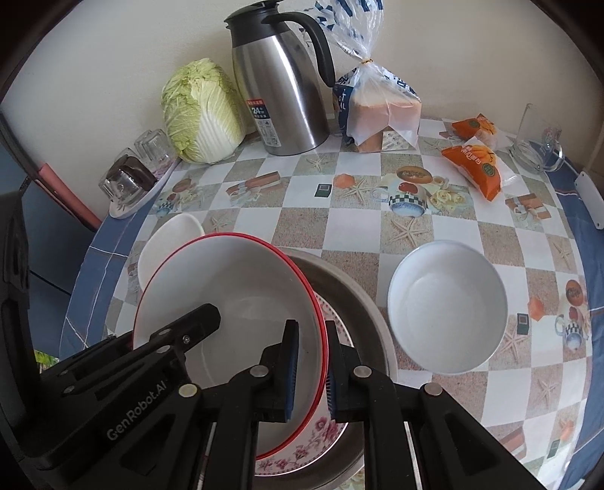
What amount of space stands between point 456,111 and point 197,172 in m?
0.560

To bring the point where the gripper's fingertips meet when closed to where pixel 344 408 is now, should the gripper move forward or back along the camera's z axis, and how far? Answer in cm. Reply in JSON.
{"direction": "back", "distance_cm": 6.5}

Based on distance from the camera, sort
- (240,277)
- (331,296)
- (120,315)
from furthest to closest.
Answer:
1. (120,315)
2. (331,296)
3. (240,277)

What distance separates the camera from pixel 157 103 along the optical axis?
0.404 metres

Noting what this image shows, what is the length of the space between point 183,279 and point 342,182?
25.4 centimetres

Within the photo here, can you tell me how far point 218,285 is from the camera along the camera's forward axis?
148mm

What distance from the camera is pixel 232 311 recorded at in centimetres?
15.5

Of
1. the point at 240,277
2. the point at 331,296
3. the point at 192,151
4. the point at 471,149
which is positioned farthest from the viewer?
the point at 192,151

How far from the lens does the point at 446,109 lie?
32.5 centimetres

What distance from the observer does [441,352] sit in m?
0.181

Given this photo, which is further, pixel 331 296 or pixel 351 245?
pixel 351 245

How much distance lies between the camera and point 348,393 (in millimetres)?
70

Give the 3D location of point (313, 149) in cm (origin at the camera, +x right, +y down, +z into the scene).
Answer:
(1.3, -20.1, 36.5)

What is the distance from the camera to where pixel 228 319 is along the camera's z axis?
0.156 meters

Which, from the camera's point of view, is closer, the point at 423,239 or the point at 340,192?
the point at 423,239

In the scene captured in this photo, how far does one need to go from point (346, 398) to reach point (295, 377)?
2.7cm

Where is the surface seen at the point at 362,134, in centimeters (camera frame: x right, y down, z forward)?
(8.0, -18.7, 28.5)

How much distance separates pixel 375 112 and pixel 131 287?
475mm

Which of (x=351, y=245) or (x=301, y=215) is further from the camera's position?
(x=301, y=215)

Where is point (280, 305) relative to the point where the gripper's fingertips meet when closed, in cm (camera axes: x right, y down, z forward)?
(-1.8, -1.1, 1.8)

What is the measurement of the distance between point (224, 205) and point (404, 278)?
292 millimetres

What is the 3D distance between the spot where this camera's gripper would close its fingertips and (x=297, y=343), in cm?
2.5

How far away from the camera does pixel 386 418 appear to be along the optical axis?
2.14 inches

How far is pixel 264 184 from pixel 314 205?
0.329 ft

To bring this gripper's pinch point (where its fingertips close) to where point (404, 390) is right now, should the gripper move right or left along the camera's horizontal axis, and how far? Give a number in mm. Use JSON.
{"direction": "right", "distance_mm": 35}

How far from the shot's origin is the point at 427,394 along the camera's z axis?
63mm

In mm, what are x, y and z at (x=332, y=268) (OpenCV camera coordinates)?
(22, 2, 196)
